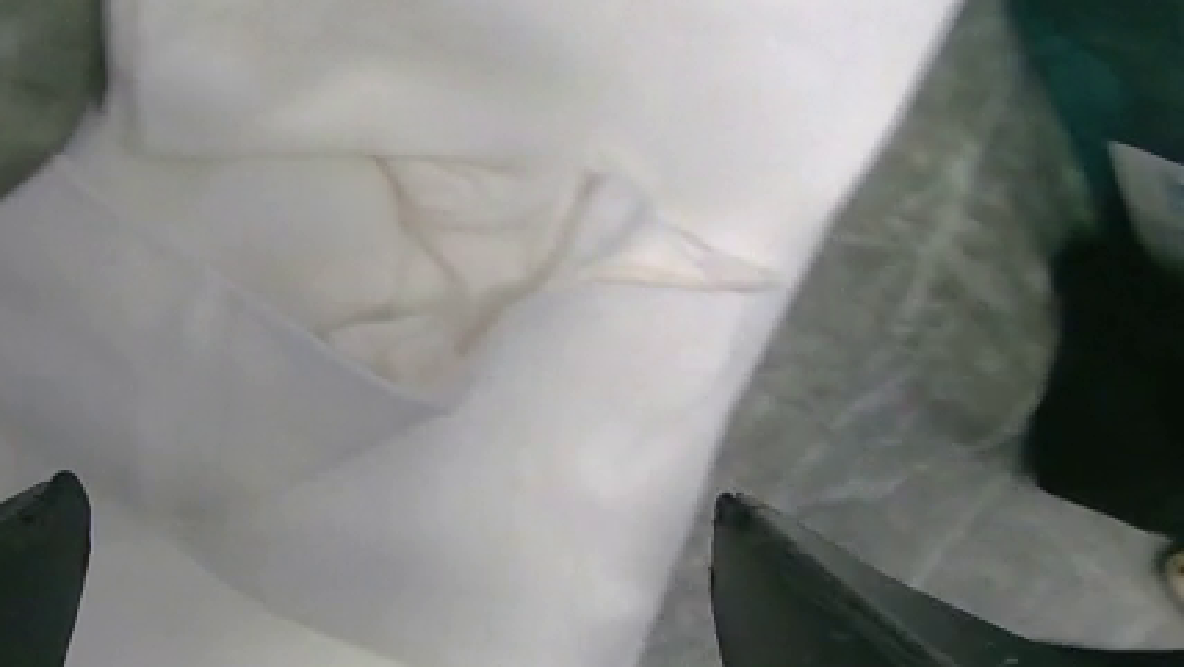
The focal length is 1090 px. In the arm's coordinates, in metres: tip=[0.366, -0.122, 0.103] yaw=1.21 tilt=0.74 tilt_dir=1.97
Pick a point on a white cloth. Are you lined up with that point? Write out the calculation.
White cloth: at (526, 29)
Where the gripper would land, going straight down: (183, 339)
Error right in the picture ≈ 0.076 m
Error up in the picture ≈ 0.056 m
Picture right, in the arm's axes = (cos(yaw), sin(yaw)) = (cos(1.21), sin(1.21)) = (0.353, 0.936)
Picture up, in the arm's axes = (-sin(yaw), cos(yaw)) = (-0.936, 0.353)
Move = error right · picture right + error up · picture up = 0.076 · (0.353, 0.936) + 0.056 · (-0.936, 0.353) = (-0.026, 0.091) m
New position = tip + move = (0.366, -0.122) + (-0.026, 0.091) = (0.340, -0.031) m
Length of the move = √((-0.026)² + 0.091²) = 0.095 m
Lined up (within 0.02 m)? 0.095 ≥ 0.02, so no
